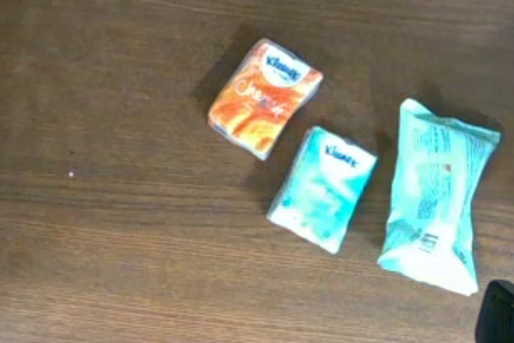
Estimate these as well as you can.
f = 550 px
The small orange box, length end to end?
Roughly 78 mm.

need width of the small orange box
Roughly 50 mm.

